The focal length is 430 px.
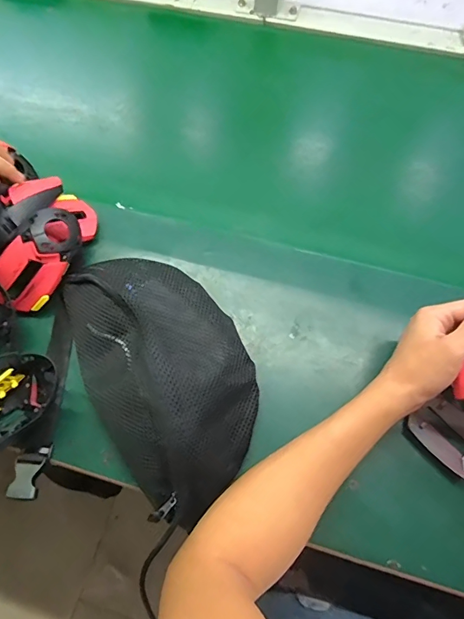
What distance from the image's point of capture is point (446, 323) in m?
0.39

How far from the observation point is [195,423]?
381 mm

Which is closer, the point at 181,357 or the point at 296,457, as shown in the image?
the point at 296,457

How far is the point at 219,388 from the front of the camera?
0.40 m

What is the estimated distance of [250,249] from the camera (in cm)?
50.7

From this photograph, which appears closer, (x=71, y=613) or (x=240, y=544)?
(x=240, y=544)

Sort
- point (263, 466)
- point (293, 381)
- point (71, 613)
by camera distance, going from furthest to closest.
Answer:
point (71, 613) > point (293, 381) > point (263, 466)

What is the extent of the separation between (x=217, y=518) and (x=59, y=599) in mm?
797

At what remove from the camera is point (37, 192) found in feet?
1.56

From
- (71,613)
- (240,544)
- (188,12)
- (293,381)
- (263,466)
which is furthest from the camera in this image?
(71,613)

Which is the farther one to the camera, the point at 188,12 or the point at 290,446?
the point at 188,12

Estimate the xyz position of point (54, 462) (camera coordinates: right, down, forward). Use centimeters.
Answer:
(-17.7, 15.2, 42.2)

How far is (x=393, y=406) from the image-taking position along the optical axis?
0.37 m

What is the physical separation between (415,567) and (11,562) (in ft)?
2.87

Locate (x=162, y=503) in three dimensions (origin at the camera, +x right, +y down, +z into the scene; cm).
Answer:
(-6.2, 17.3, 37.7)

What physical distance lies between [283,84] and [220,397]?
1.859ft

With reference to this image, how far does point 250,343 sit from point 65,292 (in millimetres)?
210

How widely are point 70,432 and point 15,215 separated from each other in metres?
0.24

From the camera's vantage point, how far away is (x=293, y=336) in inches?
18.42

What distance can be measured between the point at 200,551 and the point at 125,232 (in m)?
0.35

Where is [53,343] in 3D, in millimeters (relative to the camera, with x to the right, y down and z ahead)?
(-197, 38, 467)

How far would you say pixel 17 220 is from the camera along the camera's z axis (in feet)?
1.51

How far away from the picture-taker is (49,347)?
46.6 cm
